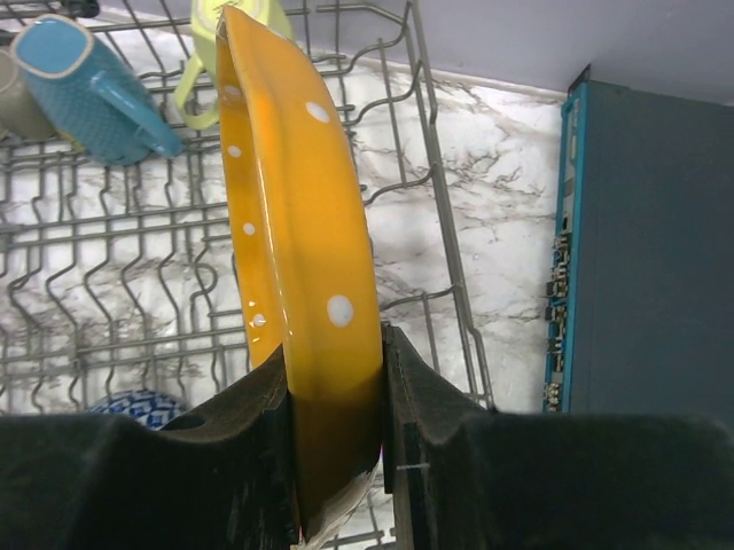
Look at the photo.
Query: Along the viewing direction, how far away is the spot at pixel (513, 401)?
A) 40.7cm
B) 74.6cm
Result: A
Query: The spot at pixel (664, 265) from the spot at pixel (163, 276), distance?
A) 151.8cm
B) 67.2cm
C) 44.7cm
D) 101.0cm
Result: C
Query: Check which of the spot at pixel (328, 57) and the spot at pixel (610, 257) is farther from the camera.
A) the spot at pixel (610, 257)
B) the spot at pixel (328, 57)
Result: B
